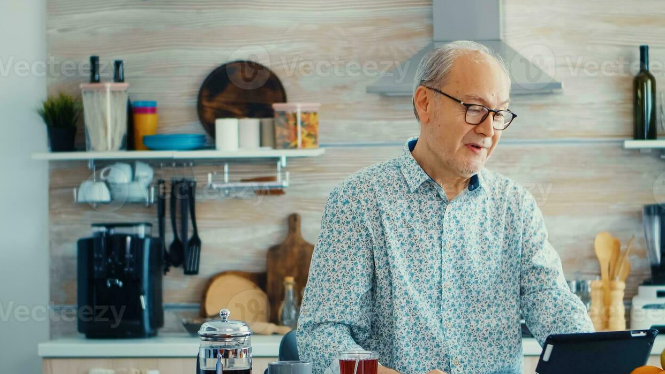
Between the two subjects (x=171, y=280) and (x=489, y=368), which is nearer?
(x=489, y=368)

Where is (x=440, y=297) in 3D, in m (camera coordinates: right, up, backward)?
(0.25, -0.25, -2.10)

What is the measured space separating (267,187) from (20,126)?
1.06 meters

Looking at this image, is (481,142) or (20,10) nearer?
(481,142)

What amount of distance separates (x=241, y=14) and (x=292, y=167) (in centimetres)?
66

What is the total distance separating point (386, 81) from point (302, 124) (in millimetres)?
363

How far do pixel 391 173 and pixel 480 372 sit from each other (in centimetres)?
51

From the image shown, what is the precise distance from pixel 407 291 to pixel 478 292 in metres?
0.18

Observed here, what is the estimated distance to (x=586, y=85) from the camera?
3.62 meters

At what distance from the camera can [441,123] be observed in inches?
81.1

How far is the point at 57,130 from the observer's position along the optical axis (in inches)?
143

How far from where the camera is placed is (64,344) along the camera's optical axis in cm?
336

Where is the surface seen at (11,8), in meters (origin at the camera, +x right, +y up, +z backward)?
(-1.33, 0.74, -3.83)

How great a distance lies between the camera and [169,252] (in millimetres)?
3734

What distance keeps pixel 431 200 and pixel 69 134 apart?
2011mm

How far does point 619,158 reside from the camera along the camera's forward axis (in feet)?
11.9

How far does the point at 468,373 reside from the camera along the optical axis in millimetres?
2077

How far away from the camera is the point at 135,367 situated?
3321mm

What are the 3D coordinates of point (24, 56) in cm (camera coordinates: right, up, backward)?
(-127, 54, -383)

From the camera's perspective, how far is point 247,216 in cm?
375

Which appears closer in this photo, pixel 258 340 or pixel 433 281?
pixel 433 281
